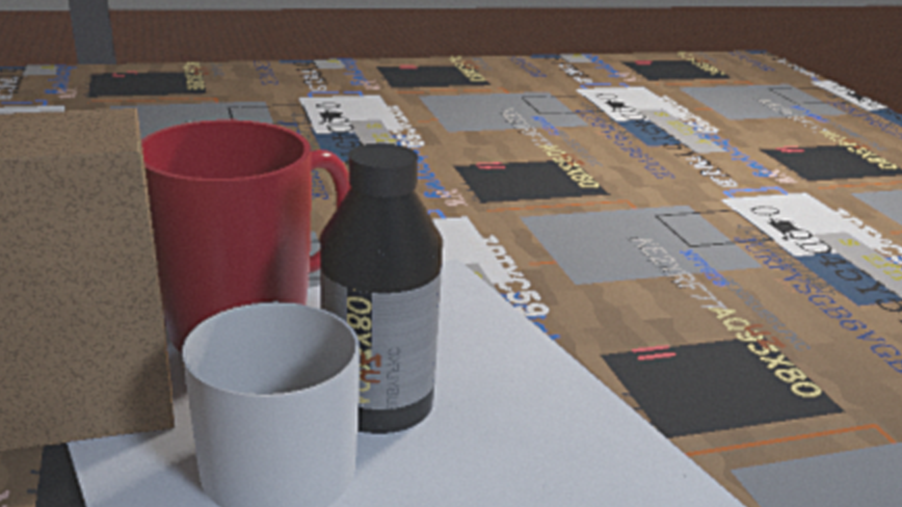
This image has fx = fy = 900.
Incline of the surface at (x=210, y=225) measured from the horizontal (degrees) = 89
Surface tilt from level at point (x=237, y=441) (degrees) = 89
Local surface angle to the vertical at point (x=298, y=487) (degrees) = 2
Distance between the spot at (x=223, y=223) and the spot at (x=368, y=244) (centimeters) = 8.4
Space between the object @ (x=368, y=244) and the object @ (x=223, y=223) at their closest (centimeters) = 3.2
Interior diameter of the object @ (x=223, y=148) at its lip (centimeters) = 8.0
